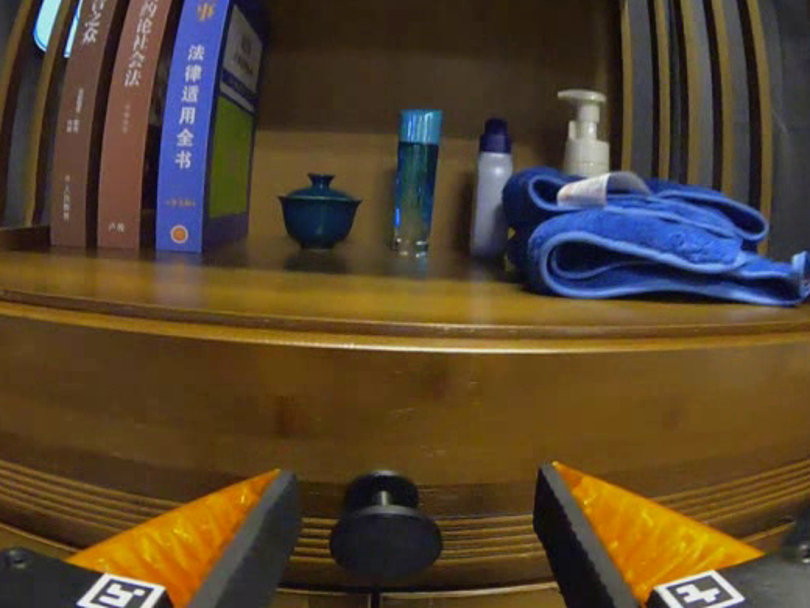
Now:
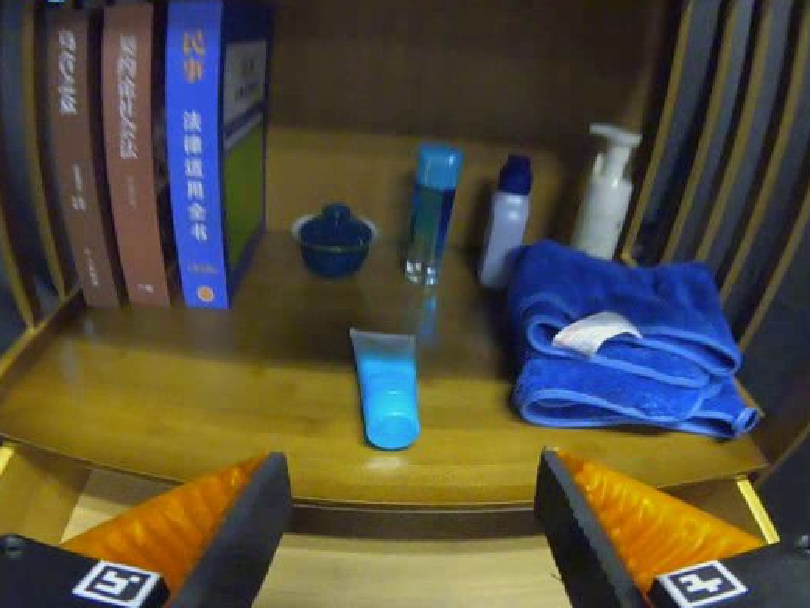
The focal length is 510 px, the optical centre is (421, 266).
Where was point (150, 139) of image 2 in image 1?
[154, 75]
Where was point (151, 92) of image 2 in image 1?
[164, 34]
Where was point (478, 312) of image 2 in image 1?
[474, 268]
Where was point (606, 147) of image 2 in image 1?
[575, 111]
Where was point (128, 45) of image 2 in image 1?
out of view
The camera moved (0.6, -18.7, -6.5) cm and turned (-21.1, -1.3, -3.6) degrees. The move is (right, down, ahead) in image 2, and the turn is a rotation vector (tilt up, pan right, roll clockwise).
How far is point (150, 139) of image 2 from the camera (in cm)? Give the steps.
Match in image 1: (154, 75)
Lens distortion: too large to triangulate
Depth ≈ 30.3 cm
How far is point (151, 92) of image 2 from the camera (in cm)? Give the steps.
Match in image 1: (164, 34)
Lens distortion: too large to triangulate
Depth ≈ 28.6 cm
